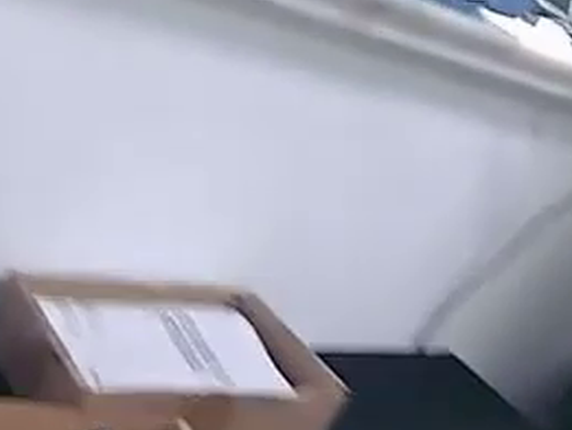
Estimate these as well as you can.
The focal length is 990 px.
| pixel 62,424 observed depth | 48.3 cm |
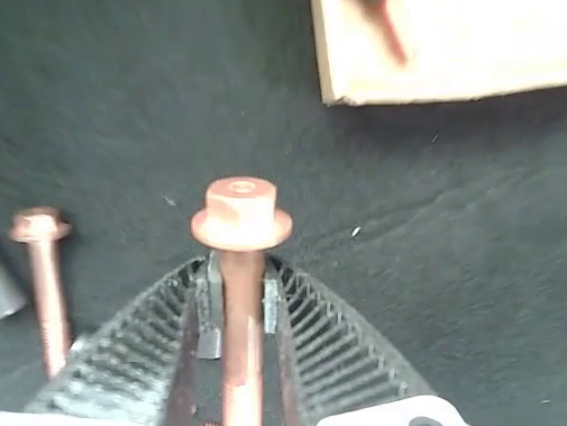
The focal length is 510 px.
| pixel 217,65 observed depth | 19.8 cm |
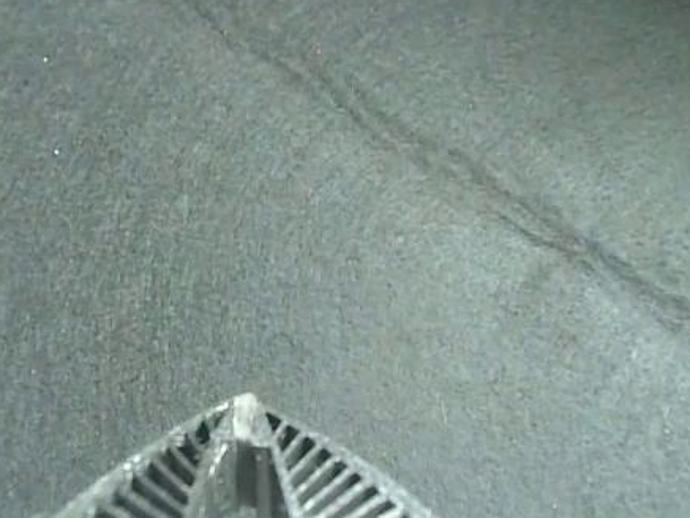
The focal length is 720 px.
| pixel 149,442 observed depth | 16.7 cm |
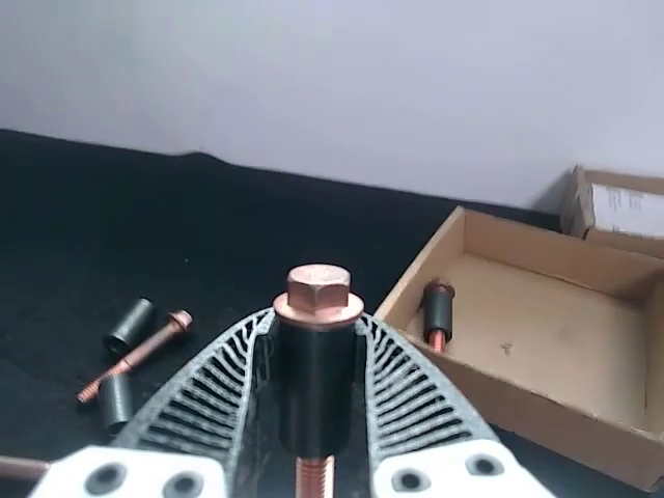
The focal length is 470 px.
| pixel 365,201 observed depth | 48.8 cm |
